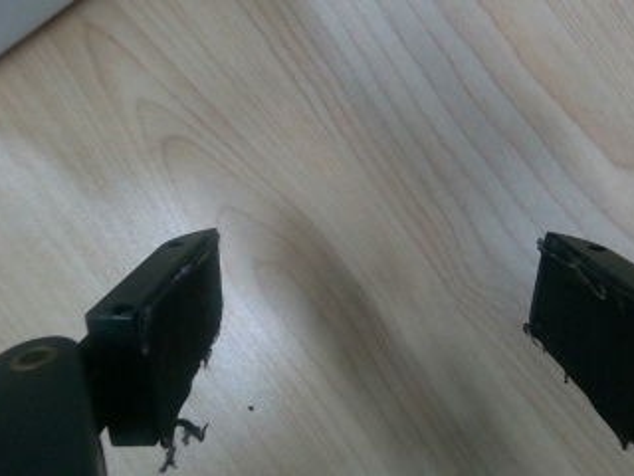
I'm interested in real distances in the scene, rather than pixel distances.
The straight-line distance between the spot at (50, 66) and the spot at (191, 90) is 0.05 metres.
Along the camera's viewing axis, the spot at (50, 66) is 0.14 metres out.
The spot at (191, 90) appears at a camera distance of 0.14 metres.
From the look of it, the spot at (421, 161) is 0.14 metres from the camera.
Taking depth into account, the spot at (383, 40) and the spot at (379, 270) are 0.08 metres apart.
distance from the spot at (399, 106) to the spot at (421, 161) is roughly 0.02 metres
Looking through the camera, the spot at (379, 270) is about 0.14 metres away.
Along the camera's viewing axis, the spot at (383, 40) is 0.14 metres out.
